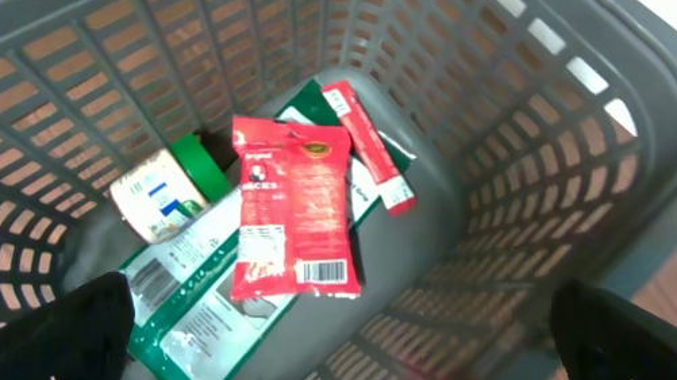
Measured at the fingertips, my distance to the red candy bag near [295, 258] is 29cm.
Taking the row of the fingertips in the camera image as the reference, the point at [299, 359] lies below it.
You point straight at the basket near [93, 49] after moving 15cm left and 1cm up.
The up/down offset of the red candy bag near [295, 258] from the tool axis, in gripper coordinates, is 18cm down.
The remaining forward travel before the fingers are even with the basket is 19cm.
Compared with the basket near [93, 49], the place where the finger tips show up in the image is lower.
